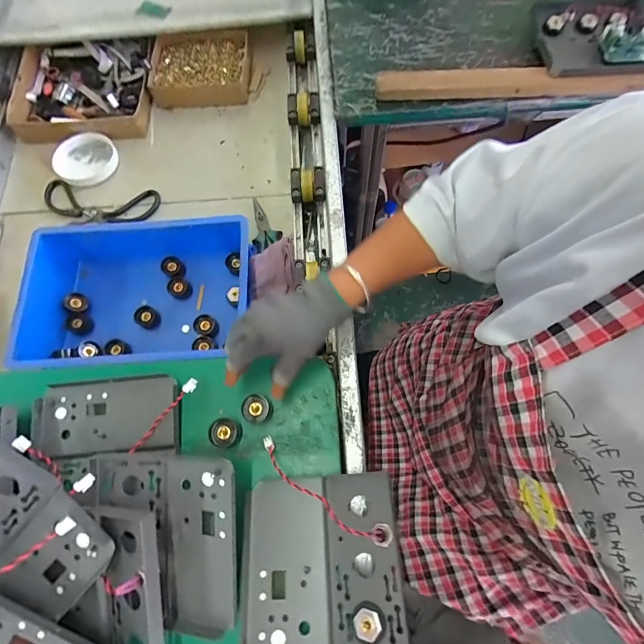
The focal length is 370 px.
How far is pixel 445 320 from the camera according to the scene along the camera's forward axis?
0.555 metres

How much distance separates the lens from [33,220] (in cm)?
60.9

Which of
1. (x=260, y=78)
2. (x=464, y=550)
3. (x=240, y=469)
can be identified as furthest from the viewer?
(x=260, y=78)

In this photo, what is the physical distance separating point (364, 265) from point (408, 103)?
0.330 m

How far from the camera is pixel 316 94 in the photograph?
1.978 ft

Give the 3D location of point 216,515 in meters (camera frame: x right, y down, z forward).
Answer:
(-0.099, 0.183, 0.349)

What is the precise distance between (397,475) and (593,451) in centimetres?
37.4

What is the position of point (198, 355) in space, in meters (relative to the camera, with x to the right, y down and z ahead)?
(-0.149, 0.041, 0.446)

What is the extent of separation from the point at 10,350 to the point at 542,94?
2.635 feet

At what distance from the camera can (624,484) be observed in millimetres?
243

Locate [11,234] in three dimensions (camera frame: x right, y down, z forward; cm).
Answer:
(-50.7, -14.3, 60.6)

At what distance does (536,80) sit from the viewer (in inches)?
21.00

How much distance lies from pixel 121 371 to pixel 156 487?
0.146 metres

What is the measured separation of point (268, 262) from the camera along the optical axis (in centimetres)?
54.0

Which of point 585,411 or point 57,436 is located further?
point 57,436

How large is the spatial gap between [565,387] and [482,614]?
1.165 ft

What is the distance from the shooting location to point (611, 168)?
0.674 ft

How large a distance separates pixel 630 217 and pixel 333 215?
0.351 m

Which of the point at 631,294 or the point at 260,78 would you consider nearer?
the point at 631,294

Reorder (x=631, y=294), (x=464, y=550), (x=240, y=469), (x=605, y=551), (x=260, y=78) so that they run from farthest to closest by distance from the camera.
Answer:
(x=260, y=78) → (x=464, y=550) → (x=240, y=469) → (x=605, y=551) → (x=631, y=294)

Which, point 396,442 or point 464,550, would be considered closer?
point 464,550

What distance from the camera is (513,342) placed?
28.1cm

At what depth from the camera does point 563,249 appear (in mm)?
237
